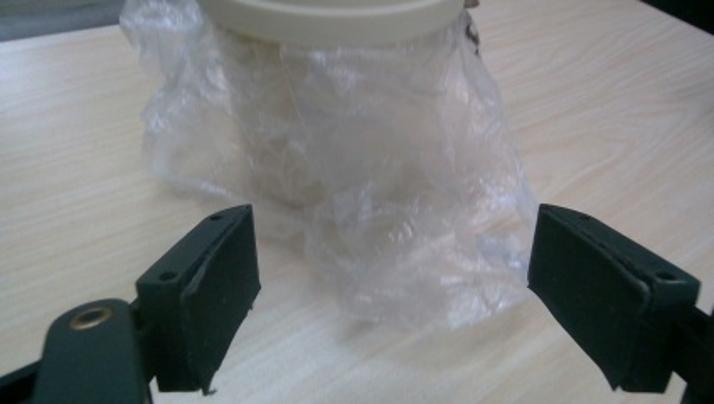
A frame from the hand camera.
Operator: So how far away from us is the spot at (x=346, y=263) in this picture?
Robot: 0.191 metres
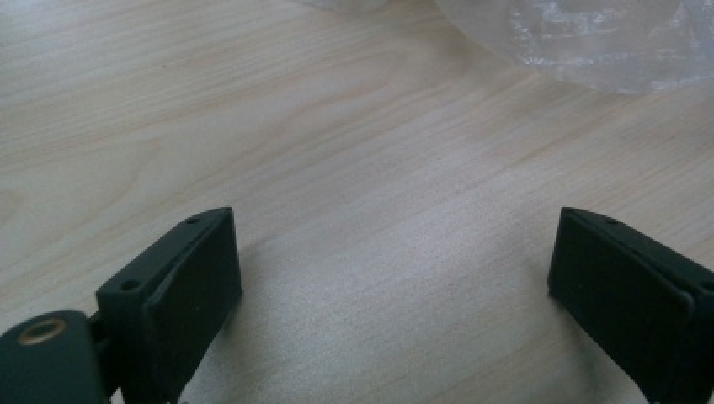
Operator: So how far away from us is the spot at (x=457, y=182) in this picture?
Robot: 0.117 metres
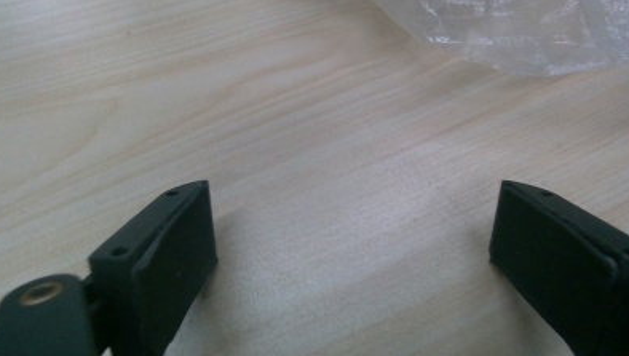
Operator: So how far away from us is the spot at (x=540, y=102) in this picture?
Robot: 0.129 metres
